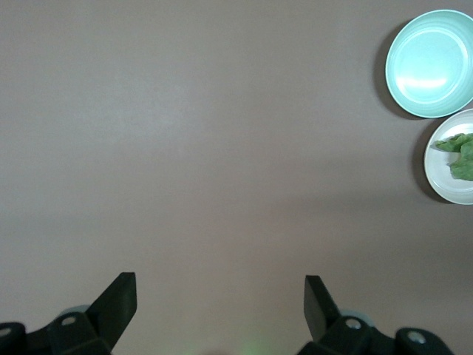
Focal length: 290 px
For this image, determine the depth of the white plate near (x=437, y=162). 60.4 cm
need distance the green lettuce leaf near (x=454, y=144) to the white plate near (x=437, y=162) 4.6 cm
